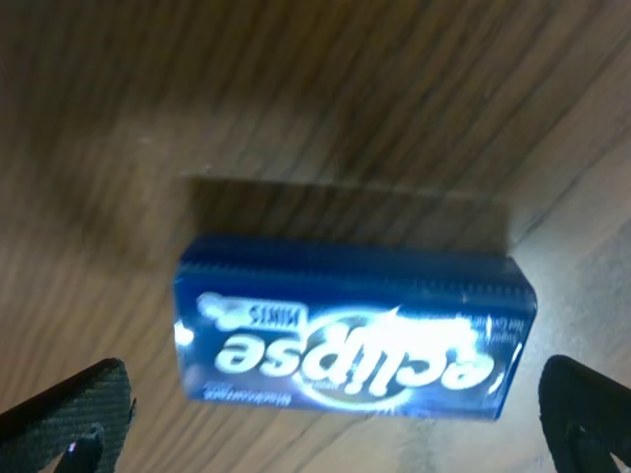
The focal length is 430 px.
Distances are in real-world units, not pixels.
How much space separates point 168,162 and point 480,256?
3.11 inches

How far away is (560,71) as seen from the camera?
3.38 inches

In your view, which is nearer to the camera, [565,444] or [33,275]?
[565,444]

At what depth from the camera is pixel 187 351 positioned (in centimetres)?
9.7

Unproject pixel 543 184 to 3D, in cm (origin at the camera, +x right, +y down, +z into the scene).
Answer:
(5.3, -1.2, 9.7)

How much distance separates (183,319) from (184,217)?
0.090 feet

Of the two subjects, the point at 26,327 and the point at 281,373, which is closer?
the point at 281,373

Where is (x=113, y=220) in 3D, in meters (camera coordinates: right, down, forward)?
(-0.051, -0.004, 0.110)

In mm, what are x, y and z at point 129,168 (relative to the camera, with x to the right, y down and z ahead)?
(-45, -16, 104)

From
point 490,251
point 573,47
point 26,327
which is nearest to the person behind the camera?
point 573,47

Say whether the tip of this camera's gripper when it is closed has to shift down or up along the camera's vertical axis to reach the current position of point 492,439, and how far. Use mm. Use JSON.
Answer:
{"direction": "down", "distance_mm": 31}

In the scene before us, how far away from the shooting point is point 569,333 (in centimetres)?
11.5

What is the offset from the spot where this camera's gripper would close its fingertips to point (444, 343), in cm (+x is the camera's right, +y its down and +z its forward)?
(2.6, -1.1, -0.2)

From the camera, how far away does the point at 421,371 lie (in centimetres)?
9.6

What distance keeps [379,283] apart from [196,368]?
0.153 ft

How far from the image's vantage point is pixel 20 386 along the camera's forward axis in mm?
141

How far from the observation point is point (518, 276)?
9.7 centimetres

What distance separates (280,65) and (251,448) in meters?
0.123

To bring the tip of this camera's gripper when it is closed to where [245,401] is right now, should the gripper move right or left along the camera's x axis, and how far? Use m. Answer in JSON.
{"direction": "left", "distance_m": 0.020}

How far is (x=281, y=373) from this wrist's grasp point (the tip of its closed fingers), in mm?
11

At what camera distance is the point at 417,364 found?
0.312ft

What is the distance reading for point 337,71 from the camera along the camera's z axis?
0.090 meters

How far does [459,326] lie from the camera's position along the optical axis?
0.091 meters

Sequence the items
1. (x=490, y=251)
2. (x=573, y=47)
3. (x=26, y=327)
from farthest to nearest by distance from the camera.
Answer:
(x=26, y=327), (x=490, y=251), (x=573, y=47)

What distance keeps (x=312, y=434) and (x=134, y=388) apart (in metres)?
0.059

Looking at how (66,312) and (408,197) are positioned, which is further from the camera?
(66,312)

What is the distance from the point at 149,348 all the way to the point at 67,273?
0.103 feet
